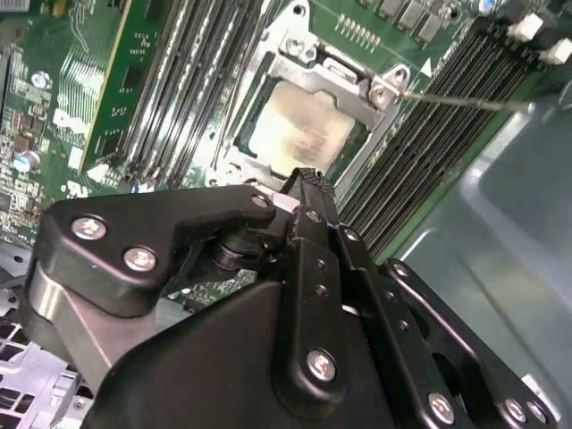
Input: need distance the cpu cover at (344, 75) to the thin locking lever at (465, 100)
1. 6 centimeters
2. 12 centimeters
Output: 1
Input: What's the z-distance of the surface at (114, 66) from the camera?
1. 50 centimeters
2. 13 centimeters
3. 95 centimeters
4. 26 centimeters
Output: 2
Input: Find the distance between the surface at (55, 300) and the surface at (114, 66).
1. 78 centimeters
2. 20 centimeters
3. 10 centimeters
4. 40 centimeters
Output: 3
Input: Camera-to-cpu cover at (344, 75) range?
1. 16 centimeters
2. 8 centimeters
3. 4 centimeters
Output: 1
Input: How far is the surface at (393, 350) from me, looking through this camera?
1. 8 centimeters
2. 13 centimeters
3. 24 centimeters
4. 4 centimeters
Output: 1
Input: For this image, is the camera closer to the surface at (55, 300) or not, when compared with the thin locking lever at (465, 100)?
1. No
2. Yes
Output: 2
